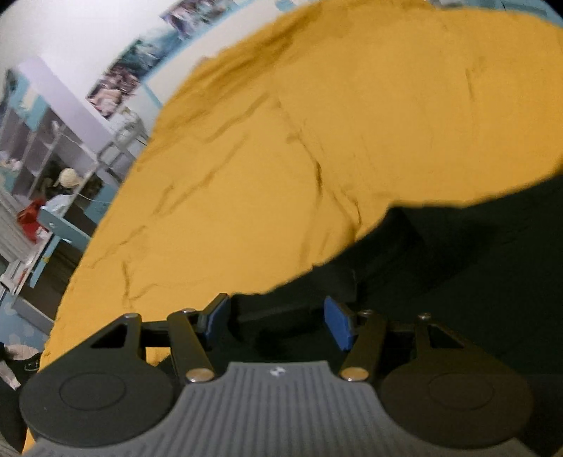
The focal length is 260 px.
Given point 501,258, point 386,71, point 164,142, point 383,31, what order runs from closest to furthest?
point 501,258 < point 386,71 < point 383,31 < point 164,142

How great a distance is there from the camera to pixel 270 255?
243 millimetres

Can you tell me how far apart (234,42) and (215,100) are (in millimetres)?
609

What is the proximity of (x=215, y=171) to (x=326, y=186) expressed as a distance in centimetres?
28.9

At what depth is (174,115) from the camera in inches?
46.09

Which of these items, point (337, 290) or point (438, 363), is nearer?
point (438, 363)

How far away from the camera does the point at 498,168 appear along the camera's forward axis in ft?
0.502

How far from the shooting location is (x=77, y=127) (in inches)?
54.47

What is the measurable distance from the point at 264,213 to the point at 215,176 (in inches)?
8.67

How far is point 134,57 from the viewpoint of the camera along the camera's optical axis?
4.252 ft

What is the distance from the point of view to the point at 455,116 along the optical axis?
0.703 ft

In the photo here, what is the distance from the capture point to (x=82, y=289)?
513mm

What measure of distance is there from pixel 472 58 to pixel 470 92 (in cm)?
13.5

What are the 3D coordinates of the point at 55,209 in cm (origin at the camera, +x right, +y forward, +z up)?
(-180.6, 154.1, 22.1)

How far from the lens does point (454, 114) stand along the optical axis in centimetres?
21.6

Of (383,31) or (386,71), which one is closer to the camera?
(386,71)

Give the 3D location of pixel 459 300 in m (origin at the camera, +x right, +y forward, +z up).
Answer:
(0.104, 0.125, -0.037)

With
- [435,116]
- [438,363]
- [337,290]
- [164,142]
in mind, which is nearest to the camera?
[438,363]

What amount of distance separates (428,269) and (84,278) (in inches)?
29.15

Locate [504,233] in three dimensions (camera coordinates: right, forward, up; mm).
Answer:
(141, 122, 2)

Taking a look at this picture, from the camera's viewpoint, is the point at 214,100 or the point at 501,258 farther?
the point at 214,100

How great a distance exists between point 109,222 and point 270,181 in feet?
2.255

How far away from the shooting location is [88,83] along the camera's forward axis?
1349mm
